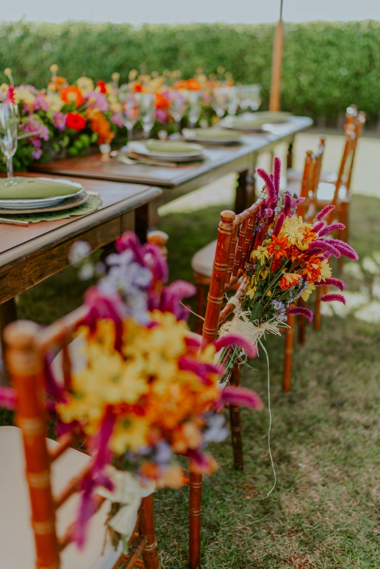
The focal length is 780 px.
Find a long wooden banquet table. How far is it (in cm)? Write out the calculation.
Location: (190, 173)
Edges: (34, 169), (290, 153)
Size in the image = sqrt((290 - 34)^2 + (169 - 153)^2) = 256 px
Real size: about 81.7 cm
Depth = focal length * real size / size in the image = 780 * 81.7 / 256 = 248.9 cm
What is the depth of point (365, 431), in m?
2.307
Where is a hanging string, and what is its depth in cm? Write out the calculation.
Location: (270, 421)
Edges: (260, 339), (270, 494)
Size in the image = sqrt((270 - 260)^2 + (494 - 339)^2) = 155 px
Real size: about 42.9 cm
Depth = focal length * real size / size in the image = 780 * 42.9 / 155 = 215.9 cm
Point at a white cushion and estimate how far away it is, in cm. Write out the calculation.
Location: (204, 259)
Edges: (199, 274), (215, 239)
Size in the image = sqrt((215 - 199)^2 + (274 - 239)^2) = 38 px
Real size: about 12.5 cm
Depth = focal length * real size / size in the image = 780 * 12.5 / 38 = 256.6 cm
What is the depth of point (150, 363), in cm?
131.7
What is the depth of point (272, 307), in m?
1.807
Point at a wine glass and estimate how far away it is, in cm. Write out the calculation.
Location: (129, 111)
Edges: (127, 91), (131, 139)
Size in the image = sqrt((131 - 127)^2 + (139 - 91)^2) = 48 px
Real size: about 16.5 cm
Depth = focal length * real size / size in the image = 780 * 16.5 / 48 = 268.1 cm
